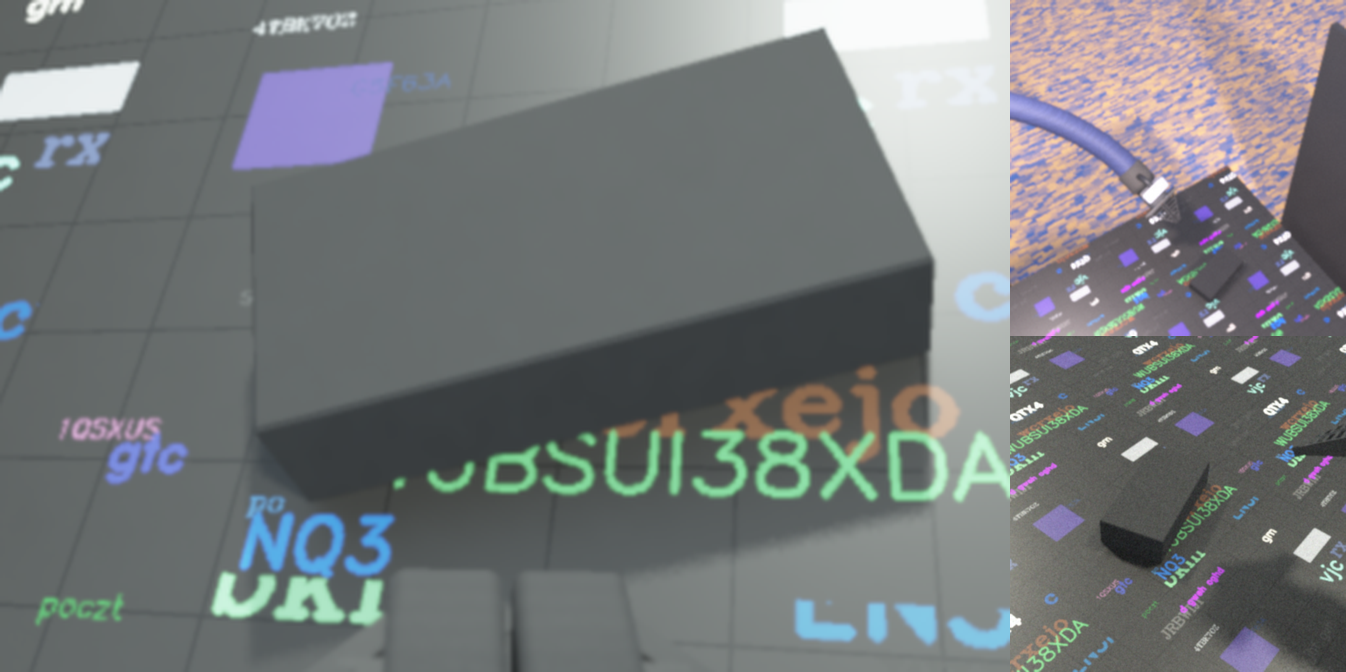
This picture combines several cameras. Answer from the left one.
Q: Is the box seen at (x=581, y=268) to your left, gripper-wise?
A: no
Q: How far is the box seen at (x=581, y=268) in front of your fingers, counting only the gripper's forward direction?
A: about 136 mm
